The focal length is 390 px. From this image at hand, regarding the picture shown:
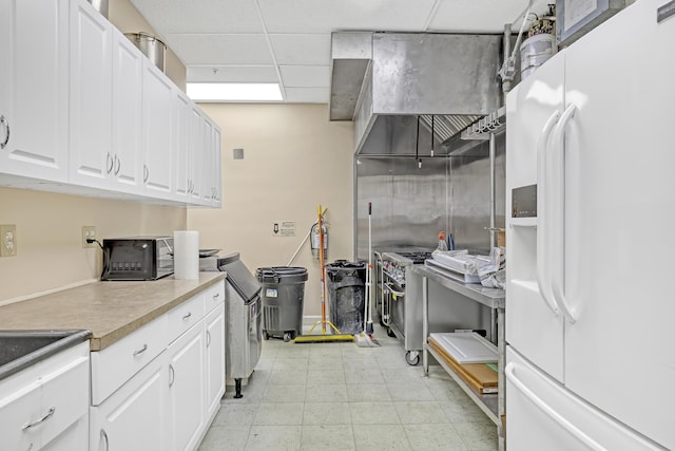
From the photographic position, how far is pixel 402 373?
3.29 meters

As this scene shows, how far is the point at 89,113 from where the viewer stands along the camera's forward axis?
1.69 metres

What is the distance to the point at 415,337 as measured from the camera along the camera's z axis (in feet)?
11.3

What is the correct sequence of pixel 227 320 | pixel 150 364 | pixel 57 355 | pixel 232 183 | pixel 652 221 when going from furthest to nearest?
pixel 232 183, pixel 227 320, pixel 150 364, pixel 57 355, pixel 652 221

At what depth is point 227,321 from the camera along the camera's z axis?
2908mm

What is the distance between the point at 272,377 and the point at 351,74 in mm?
2715

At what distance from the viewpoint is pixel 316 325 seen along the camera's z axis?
187 inches

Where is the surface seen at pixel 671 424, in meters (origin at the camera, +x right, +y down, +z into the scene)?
(0.72, 0.43, 0.83)

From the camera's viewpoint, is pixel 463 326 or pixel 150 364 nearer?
pixel 150 364

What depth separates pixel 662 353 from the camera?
2.80 ft

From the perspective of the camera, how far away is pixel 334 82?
3676 millimetres

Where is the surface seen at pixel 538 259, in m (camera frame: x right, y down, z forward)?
(0.64, 0.11, 1.23)

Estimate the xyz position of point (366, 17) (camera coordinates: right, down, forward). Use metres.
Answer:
(0.22, -1.55, 2.88)

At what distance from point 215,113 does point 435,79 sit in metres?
2.99

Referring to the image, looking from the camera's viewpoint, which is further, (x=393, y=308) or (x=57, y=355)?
(x=393, y=308)

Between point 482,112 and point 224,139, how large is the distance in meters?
3.19

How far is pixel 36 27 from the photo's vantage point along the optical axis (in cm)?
137

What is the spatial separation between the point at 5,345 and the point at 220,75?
3437 millimetres

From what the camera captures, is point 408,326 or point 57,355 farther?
point 408,326

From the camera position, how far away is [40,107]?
1389 millimetres

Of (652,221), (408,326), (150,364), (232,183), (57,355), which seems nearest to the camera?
(652,221)

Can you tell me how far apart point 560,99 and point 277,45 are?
107 inches

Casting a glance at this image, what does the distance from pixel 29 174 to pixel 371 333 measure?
11.4ft
